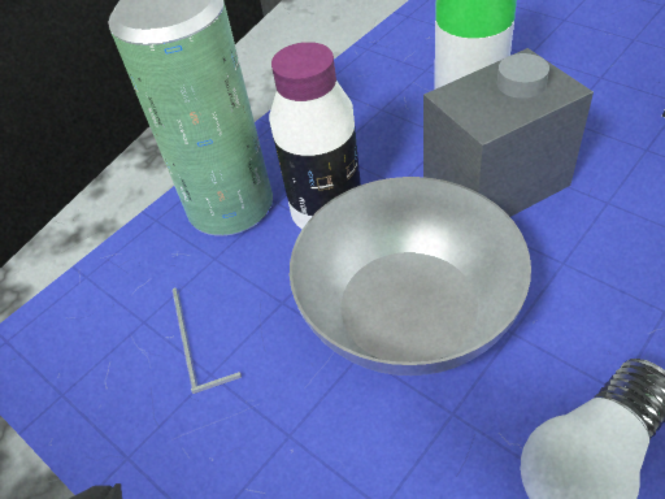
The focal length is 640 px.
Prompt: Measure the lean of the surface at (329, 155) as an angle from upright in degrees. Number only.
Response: 0

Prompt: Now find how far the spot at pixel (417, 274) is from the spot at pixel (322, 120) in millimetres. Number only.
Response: 95

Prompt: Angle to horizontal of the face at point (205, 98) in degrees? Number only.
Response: 90

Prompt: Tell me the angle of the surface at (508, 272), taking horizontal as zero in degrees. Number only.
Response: 62

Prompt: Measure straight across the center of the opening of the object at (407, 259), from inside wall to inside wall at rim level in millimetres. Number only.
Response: 109

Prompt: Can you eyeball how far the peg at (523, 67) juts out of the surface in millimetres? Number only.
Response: 10

